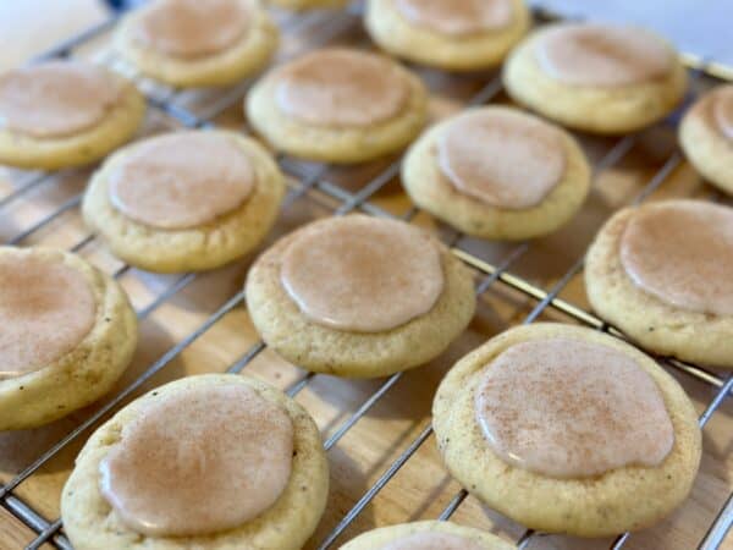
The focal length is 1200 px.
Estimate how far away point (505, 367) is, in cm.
30.1
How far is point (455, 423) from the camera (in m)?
0.30
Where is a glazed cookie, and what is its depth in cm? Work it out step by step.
Position in the image: (567, 430)
Edge pixels: (435, 396), (696, 467)
Apparent size = sqrt((696 - 435)**2 + (467 - 396)**2) = 270 px
Actual size ~ 6.5 cm
Distance from the camera = focal length * actual size / apparent size = 1200 * 6.5 / 270 = 28.9 cm
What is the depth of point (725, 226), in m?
0.34
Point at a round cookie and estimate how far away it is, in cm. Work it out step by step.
Position in the image: (555, 491)
Edge pixels: (433, 408), (692, 479)
Apparent size = sqrt((692 - 433)**2 + (479 - 408)**2) = 269 px
Actual size ~ 6.3 cm
Distance from the camera = focal length * actual size / apparent size = 1200 * 6.3 / 269 = 28.1 cm
